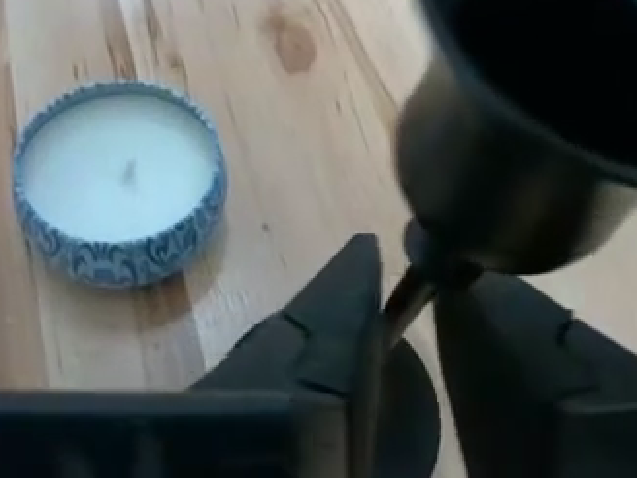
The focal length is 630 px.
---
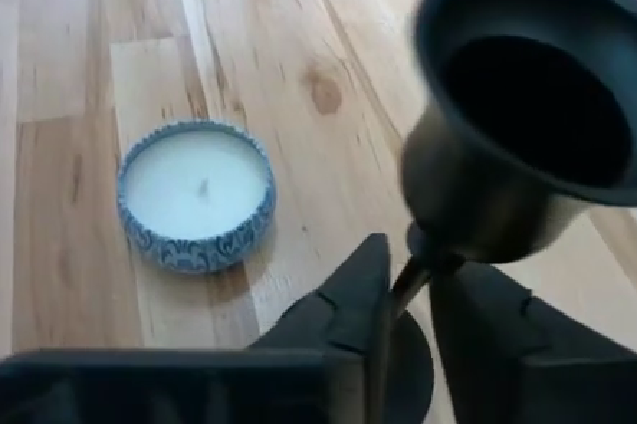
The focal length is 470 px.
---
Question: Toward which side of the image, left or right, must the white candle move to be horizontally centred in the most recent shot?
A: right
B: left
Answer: A

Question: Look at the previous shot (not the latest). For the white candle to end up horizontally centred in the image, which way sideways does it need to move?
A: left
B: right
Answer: B

